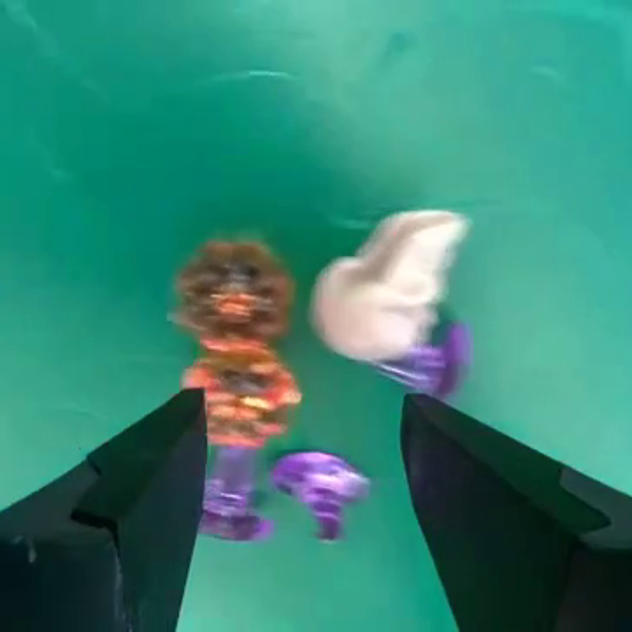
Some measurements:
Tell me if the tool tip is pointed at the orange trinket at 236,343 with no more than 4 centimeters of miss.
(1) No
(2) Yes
2
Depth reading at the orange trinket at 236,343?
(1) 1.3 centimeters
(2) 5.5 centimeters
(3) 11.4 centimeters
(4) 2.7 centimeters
3
